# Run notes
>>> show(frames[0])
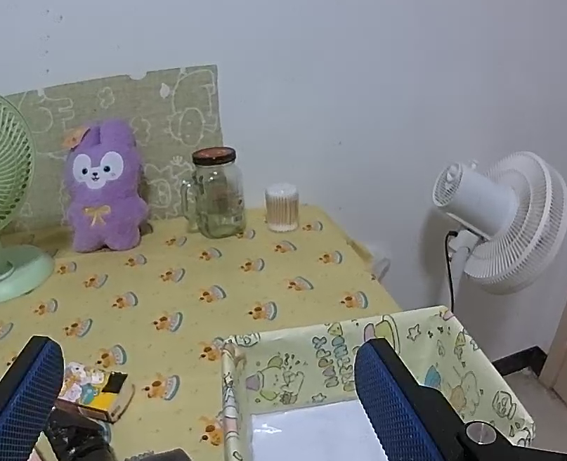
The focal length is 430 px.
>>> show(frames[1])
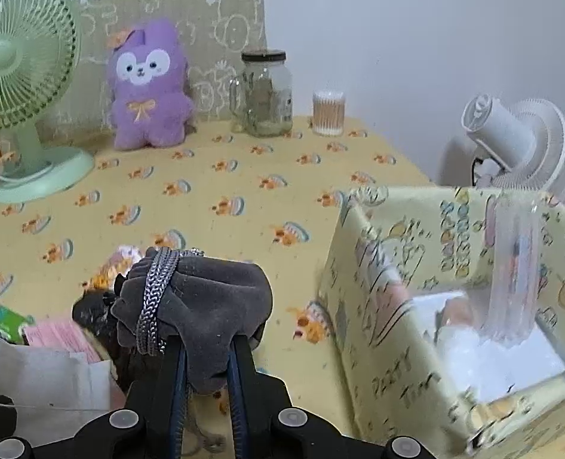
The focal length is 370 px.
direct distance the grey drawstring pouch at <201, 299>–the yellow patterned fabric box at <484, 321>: 231mm
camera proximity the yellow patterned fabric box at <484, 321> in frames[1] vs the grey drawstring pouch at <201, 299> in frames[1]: The grey drawstring pouch
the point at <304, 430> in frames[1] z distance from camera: 73mm
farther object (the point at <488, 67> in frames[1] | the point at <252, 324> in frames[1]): The point at <488, 67> in frames[1]
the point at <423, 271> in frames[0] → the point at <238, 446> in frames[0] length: 863mm
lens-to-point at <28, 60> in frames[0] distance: 626mm
